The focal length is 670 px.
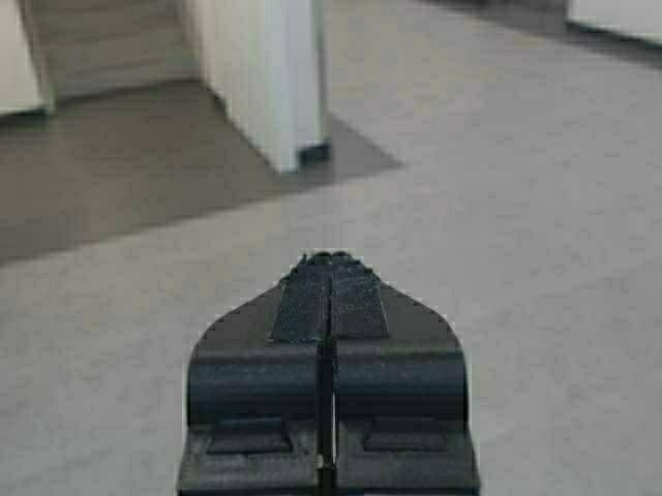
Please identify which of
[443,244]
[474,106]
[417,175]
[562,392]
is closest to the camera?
[562,392]

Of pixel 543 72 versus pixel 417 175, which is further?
pixel 543 72

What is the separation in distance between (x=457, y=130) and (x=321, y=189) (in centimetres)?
86.2

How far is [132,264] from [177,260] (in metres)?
0.15

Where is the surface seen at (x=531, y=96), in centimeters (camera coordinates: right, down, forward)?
(94.6, -73.8, 362.1)

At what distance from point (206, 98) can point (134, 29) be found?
915 millimetres

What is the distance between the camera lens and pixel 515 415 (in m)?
1.57

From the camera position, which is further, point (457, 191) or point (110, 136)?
point (110, 136)

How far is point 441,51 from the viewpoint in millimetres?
4553

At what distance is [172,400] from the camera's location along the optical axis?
1.68 meters

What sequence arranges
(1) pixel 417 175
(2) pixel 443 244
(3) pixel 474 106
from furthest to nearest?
(3) pixel 474 106, (1) pixel 417 175, (2) pixel 443 244

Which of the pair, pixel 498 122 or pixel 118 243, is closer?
pixel 118 243

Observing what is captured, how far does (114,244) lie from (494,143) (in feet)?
5.57

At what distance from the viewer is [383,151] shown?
3.03 metres

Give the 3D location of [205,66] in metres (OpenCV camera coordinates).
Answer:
(-0.895, -0.990, 3.987)

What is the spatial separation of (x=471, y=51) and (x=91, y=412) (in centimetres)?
360.9

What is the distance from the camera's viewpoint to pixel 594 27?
4.85 metres

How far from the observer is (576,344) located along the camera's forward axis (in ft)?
5.84

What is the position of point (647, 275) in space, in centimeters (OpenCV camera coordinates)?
(89.2, 13.1, 204.8)

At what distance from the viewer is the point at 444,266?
215.9 cm

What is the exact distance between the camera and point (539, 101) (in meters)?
3.54

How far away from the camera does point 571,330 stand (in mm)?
1834

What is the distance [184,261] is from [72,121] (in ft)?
5.87
